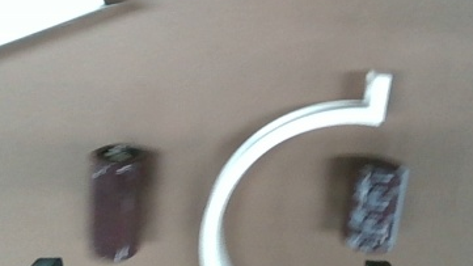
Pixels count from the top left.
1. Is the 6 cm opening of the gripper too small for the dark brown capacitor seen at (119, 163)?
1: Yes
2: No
2: No
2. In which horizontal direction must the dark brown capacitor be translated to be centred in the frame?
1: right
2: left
1: right
